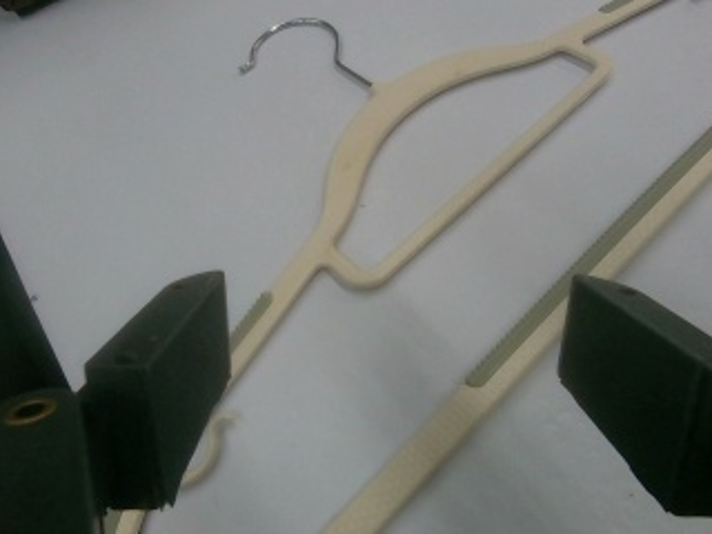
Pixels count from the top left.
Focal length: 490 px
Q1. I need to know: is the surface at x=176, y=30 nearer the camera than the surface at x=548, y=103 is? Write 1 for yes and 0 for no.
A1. 0

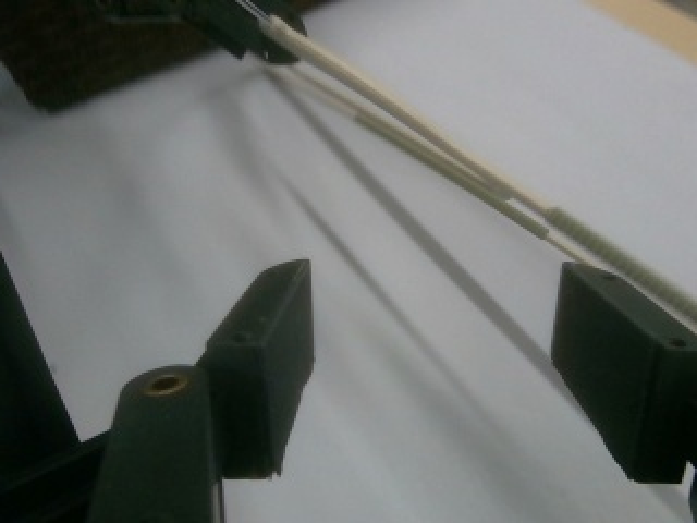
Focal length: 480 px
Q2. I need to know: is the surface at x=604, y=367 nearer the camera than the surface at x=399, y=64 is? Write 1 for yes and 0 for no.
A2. 1

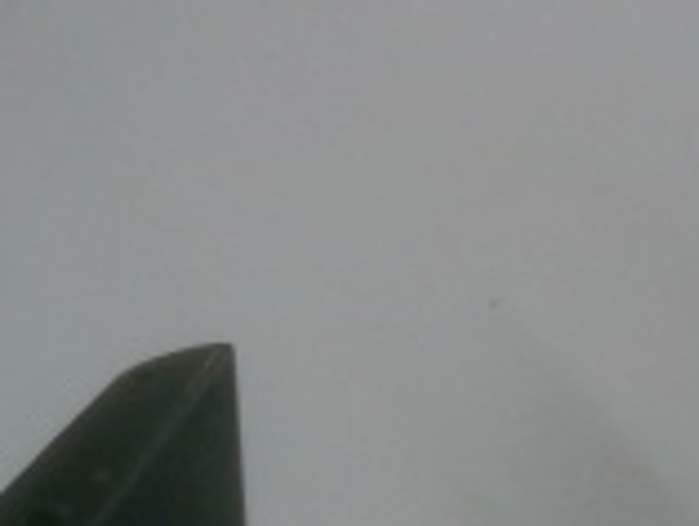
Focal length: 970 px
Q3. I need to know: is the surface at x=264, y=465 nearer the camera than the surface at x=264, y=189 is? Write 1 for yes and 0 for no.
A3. 1

